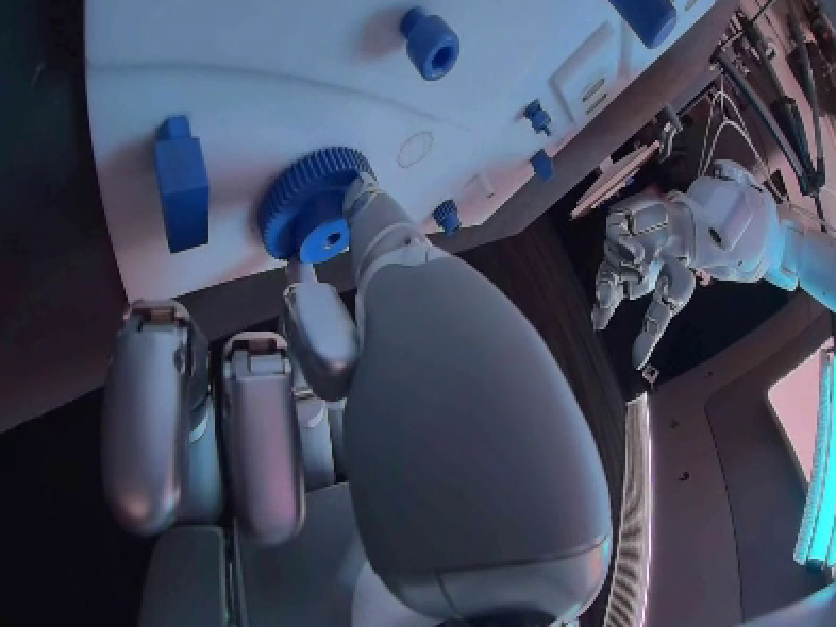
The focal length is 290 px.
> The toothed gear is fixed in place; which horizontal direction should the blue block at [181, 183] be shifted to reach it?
right
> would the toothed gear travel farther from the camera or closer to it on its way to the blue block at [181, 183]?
closer
